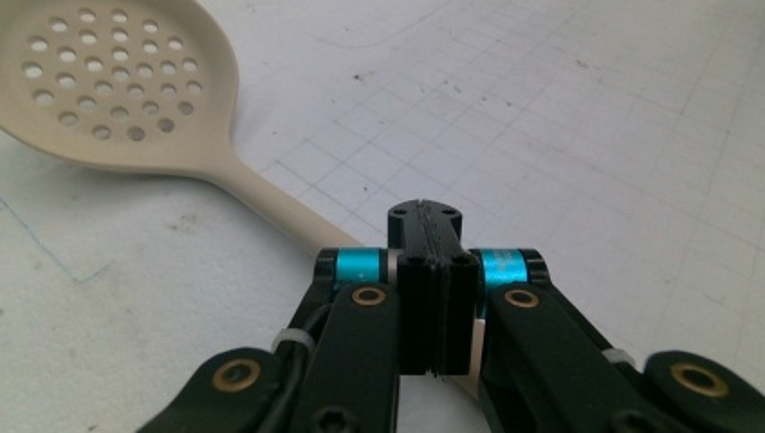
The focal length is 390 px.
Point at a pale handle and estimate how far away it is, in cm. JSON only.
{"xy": [282, 211], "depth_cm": 15.6}
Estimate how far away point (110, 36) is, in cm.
18.1
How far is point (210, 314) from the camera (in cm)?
13.7
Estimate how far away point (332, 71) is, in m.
0.234
